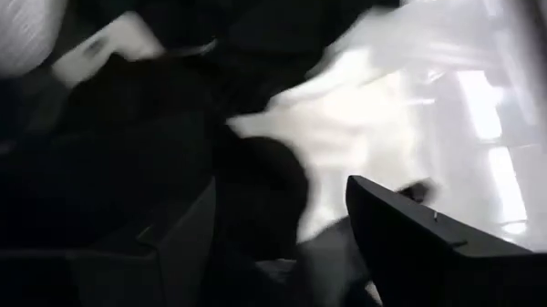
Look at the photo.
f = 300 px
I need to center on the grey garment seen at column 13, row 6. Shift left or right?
left
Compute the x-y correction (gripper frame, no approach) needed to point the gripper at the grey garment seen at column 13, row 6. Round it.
left by 0.11 meters; up by 0.07 meters
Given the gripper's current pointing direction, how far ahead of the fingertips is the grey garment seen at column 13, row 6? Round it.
0.03 meters
